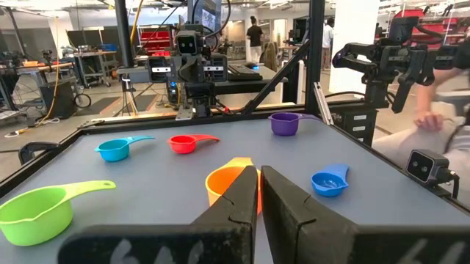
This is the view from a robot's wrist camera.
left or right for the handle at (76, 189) left
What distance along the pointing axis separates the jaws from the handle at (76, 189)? 203 millimeters
